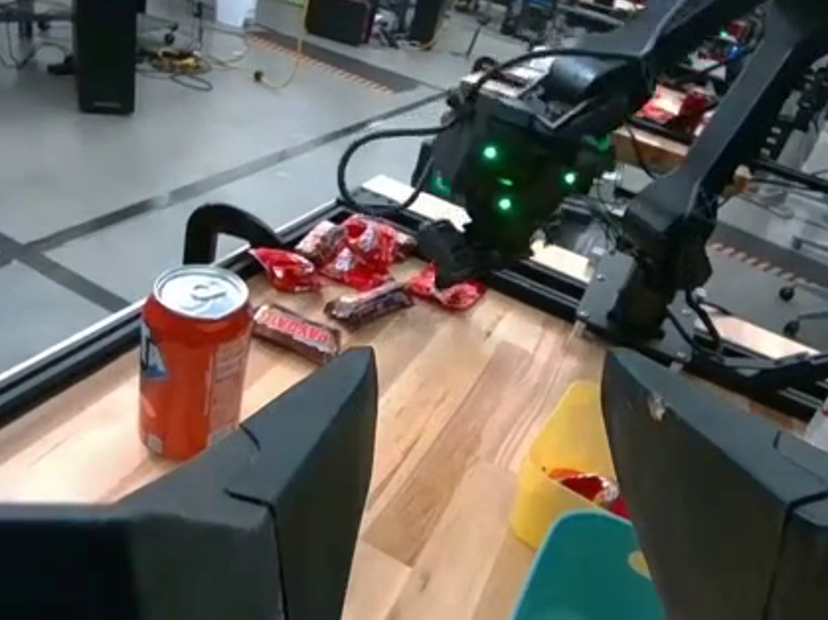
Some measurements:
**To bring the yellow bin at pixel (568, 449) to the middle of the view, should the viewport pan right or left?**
right

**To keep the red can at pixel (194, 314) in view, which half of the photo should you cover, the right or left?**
right

